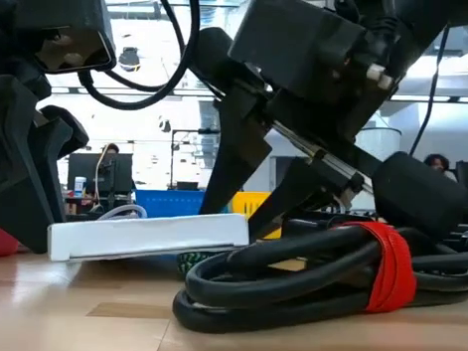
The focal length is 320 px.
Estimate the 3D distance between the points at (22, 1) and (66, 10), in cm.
2.1
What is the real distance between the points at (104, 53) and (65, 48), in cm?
2.2
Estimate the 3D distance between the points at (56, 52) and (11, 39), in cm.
2.3
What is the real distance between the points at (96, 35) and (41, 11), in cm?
2.7
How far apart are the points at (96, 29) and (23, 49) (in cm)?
4.4
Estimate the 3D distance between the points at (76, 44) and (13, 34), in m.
0.030
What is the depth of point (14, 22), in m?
0.155
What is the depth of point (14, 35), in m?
0.162
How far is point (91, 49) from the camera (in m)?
0.185
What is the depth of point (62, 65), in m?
0.195
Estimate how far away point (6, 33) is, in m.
0.159
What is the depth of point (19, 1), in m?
0.156
